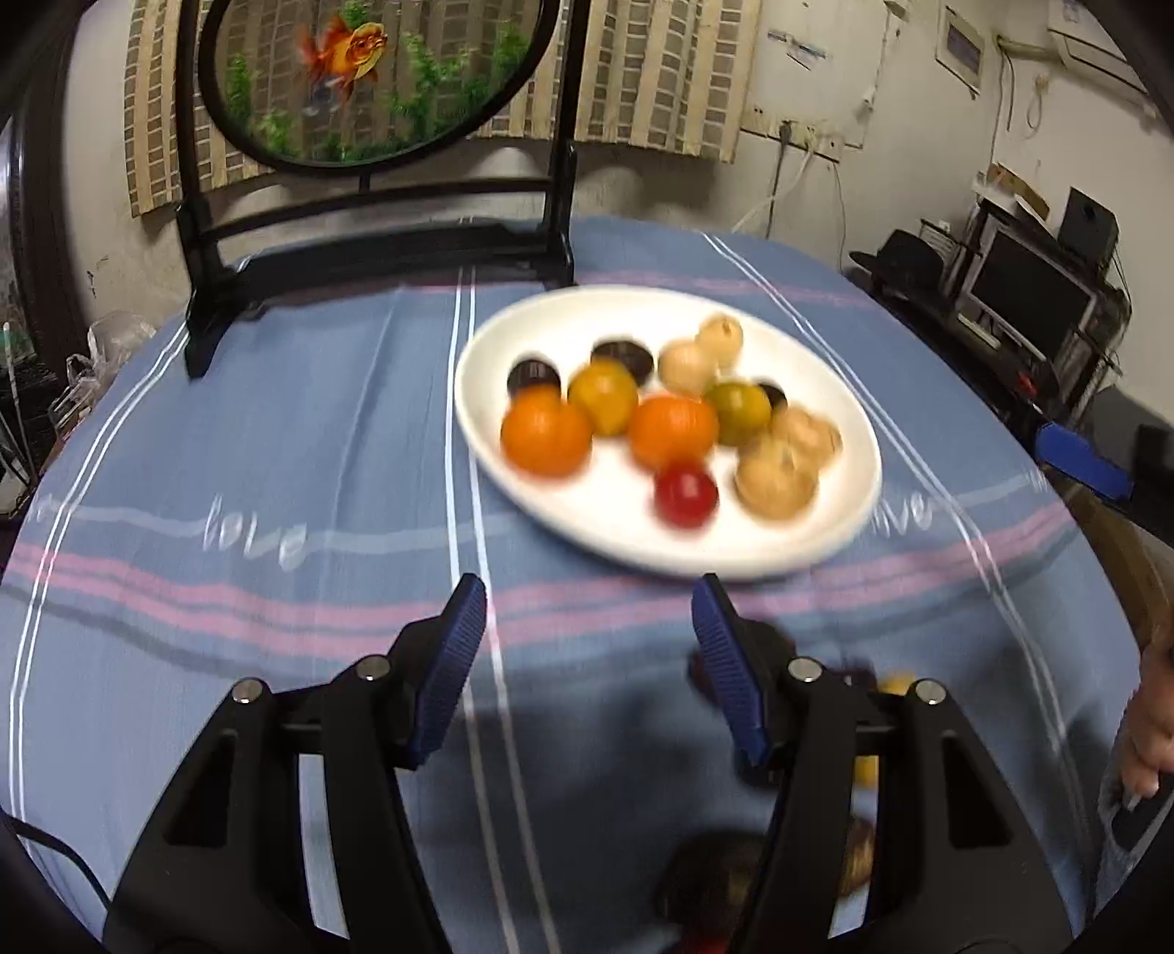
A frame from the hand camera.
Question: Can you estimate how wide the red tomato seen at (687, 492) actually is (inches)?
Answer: 1.1 inches.

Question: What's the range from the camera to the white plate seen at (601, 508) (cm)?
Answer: 21.4 centimetres.

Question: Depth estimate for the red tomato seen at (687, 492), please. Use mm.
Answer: 194 millimetres.

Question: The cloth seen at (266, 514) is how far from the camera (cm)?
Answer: 18.8 centimetres.

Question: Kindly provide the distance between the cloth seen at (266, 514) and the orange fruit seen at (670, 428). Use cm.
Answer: 20.9 centimetres.

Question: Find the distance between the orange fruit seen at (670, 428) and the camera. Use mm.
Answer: 211 millimetres.

